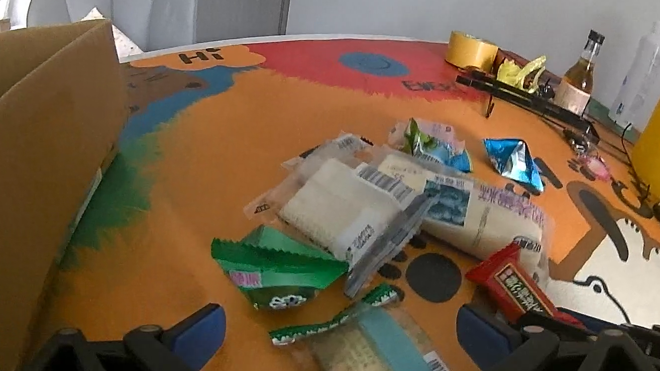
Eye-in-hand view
Rotate the picture 270 degrees clockwise. Does the green packet at 277,271 end up below or above the tape roll?
below
Pulled directly away from the camera, would the green packet at 277,271 lead the way ahead of the tape roll?
no
Explaining to a person looking back at the camera: is the tape roll on their left or right relative to the green packet at 277,271?
left
Suppose a cable pulls the green packet at 277,271 and the tape roll toward the lens at the same speed. Does the green packet at 277,271 arrive first?
yes
